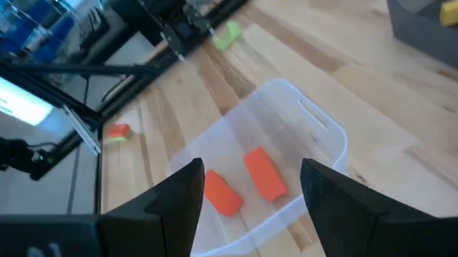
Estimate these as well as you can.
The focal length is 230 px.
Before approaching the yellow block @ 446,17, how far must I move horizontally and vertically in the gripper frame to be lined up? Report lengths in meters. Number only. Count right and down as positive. +0.255, -0.087
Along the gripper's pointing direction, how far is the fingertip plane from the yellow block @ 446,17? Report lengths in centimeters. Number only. 22.3
